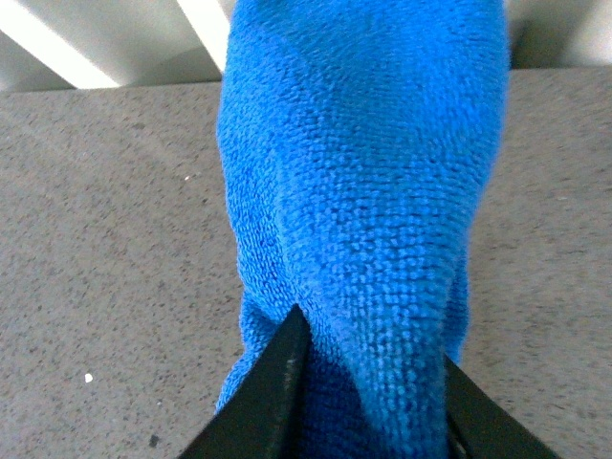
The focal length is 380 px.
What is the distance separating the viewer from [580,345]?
0.752 feet

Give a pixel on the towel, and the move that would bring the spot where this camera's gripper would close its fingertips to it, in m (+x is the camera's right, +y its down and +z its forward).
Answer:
(368, 191), offset (0.003, -0.029, -0.031)

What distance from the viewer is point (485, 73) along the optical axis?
0.310ft

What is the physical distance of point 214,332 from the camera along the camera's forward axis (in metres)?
0.268

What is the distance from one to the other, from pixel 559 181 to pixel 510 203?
0.123 ft

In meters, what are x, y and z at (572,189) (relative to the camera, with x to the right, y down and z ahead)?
(0.182, -0.031, 0.258)

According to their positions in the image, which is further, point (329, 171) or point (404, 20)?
point (404, 20)

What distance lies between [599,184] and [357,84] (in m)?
0.249

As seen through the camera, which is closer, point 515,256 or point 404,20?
point 404,20

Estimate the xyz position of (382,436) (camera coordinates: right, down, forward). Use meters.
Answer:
(0.013, 0.034, 0.063)

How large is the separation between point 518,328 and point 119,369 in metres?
0.273

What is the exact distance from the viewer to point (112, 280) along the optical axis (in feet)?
0.966

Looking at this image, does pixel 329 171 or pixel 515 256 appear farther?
pixel 515 256

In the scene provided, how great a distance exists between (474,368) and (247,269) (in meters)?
0.187

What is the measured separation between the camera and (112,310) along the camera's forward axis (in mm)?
287

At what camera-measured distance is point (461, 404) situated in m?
0.062

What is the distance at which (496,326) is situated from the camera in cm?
24.0

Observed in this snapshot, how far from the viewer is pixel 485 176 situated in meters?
0.081
